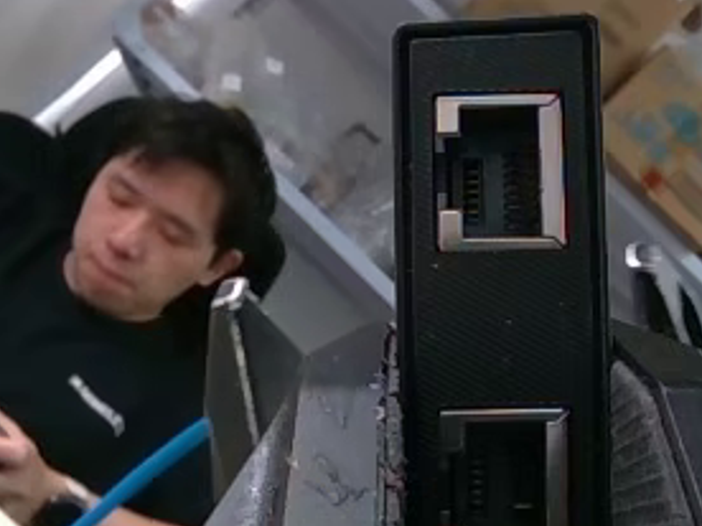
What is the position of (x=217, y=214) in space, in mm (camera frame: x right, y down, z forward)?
(-140, -51, 1073)

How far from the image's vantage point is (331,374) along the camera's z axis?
0.083 meters

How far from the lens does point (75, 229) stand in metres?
1.085

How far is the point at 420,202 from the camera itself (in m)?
0.091

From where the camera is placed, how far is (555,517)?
84 mm

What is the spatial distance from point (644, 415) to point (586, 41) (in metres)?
0.037

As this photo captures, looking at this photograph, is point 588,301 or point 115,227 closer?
point 588,301

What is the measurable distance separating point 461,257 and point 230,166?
0.999 m

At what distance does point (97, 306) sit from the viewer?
41.53 inches

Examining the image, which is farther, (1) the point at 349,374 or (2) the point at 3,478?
(2) the point at 3,478

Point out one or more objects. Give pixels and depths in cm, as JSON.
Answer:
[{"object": "black shirt", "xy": [69, 301], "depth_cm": 105.1}, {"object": "box", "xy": [499, 334], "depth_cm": 8.7}]

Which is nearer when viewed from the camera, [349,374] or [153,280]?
[349,374]

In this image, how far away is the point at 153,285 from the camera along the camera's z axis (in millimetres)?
1053

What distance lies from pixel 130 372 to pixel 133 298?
0.253 ft

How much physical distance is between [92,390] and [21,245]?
0.583ft

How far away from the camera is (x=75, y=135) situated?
44.41 inches

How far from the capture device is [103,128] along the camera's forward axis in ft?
3.619

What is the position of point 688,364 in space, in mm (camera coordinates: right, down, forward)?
(28, 9, 83)
